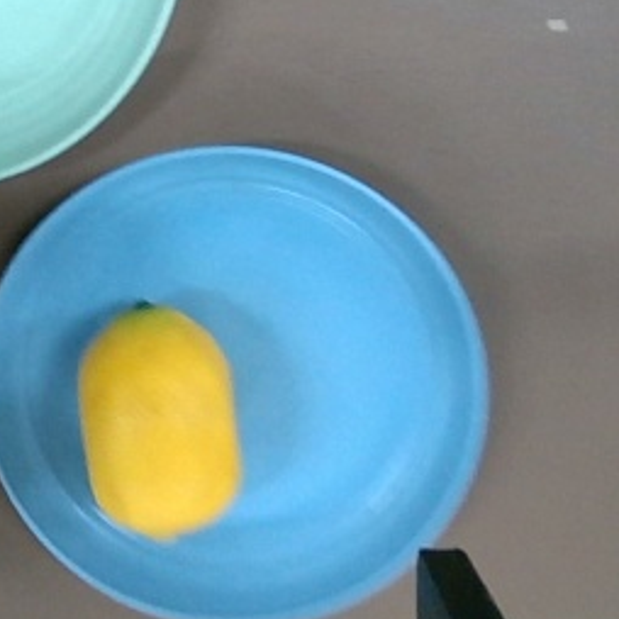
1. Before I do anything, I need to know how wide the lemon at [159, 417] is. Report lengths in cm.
5.5 cm
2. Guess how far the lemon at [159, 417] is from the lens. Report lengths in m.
0.328 m
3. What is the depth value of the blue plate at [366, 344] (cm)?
37.1 cm
